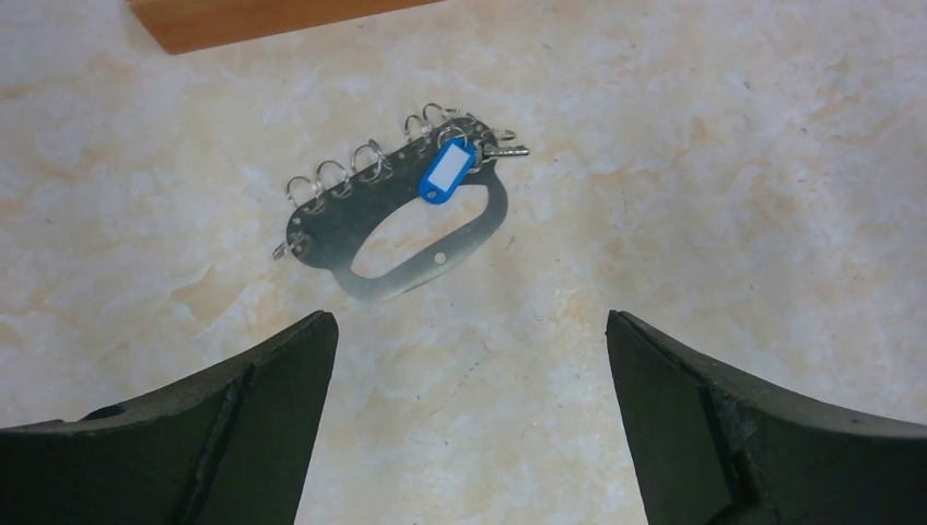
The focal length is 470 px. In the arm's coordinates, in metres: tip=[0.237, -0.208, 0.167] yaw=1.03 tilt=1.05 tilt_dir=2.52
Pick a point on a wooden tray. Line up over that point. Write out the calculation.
Wooden tray: pixel (220, 22)
Where the gripper would land: (435, 335)
Error right in the image ≈ -0.137 m
Error up in the image ≈ 0.185 m
Image right, in the arm's axes = (cos(yaw), sin(yaw)) = (cos(1.03), sin(1.03)) = (0.515, 0.857)
Image up, in the arm's axes = (-sin(yaw), cos(yaw)) = (-0.857, 0.515)
Move = error right × image right + error up × image up = -0.137 × (0.515, 0.857) + 0.185 × (-0.857, 0.515) = (-0.229, -0.022) m
Target = tip + move = (0.237, -0.208) + (-0.229, -0.022) = (0.008, -0.230) m
Length of the move = √((-0.229)² + (-0.022)²) = 0.230 m
Lined up to begin with (within 0.02 m)? 0.230 ≥ 0.02, so no
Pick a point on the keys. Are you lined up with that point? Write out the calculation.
Keys: pixel (447, 173)
Where the gripper would land: (435, 335)
Error right in the image ≈ 0.005 m
Error up in the image ≈ 0.103 m
Image right, in the arm's axes = (cos(yaw), sin(yaw)) = (cos(1.03), sin(1.03)) = (0.515, 0.857)
Image up, in the arm's axes = (-sin(yaw), cos(yaw)) = (-0.857, 0.515)
Move = error right × image right + error up × image up = 0.005 × (0.515, 0.857) + 0.103 × (-0.857, 0.515) = (-0.086, 0.057) m
Target = tip + move = (0.237, -0.208) + (-0.086, 0.057) = (0.151, -0.151) m
Length of the move = √((-0.086)² + 0.057²) = 0.103 m
Lined up (within 0.02 m)? 0.103 ≥ 0.02, so no
